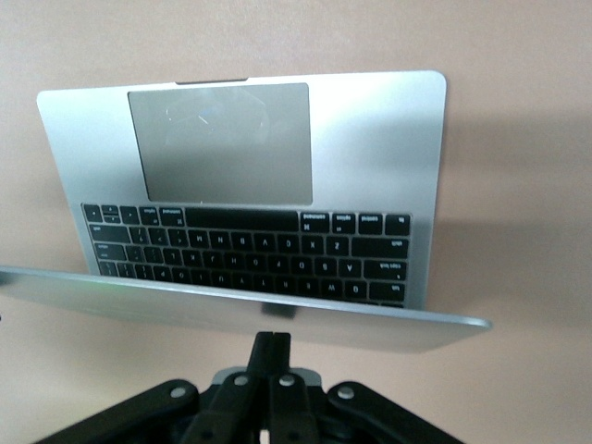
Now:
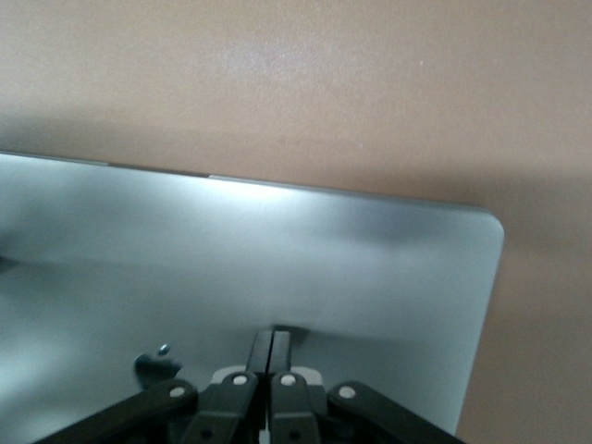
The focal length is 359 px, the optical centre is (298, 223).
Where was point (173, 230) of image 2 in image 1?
[227, 122]
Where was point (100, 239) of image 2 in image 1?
[177, 138]
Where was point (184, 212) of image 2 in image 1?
[233, 107]
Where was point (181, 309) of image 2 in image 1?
[240, 178]
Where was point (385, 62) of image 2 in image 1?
out of view
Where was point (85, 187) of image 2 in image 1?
[162, 102]
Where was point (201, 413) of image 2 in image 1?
on the gripper
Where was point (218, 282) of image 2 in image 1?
[263, 153]
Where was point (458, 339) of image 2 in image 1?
[426, 162]
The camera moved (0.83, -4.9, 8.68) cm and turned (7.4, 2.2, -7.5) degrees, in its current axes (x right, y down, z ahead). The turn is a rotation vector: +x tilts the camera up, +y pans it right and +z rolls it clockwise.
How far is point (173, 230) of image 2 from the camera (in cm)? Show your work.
Match in image 1: (227, 122)
Lens distortion: small
Without the rotation = (227, 122) rotated by (-7.4, -2.2, 7.5) degrees = (225, 161)
Disparity in y = 161 - 230 = -69 px
Pixels from centre = 161 - 223 = -62 px
Depth = (focal length * move down - pixels from centre * move ahead) / disparity = (359 * (-4.9) - (-62) * 8.68) / (-69) = (-1759.1 - (-538.16)) / (-69) = -1220.94 / (-69) = 17.7 cm
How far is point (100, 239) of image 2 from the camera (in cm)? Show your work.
Match in image 1: (177, 138)
Lens distortion: small
Without the rotation = (177, 138) rotated by (-7.4, -2.2, 7.5) degrees = (174, 169)
Disparity in x = 174 - 100 = 74 px
Pixels from centre = 174 - 298 = -124 px
Depth = (focal length * move right - pixels from centre * move ahead) / disparity = (359 * 0.83 - (-124) * 8.68) / 74 = (297.97 - (-1076.32)) / 74 = 1374.29 / 74 = 18.6 cm
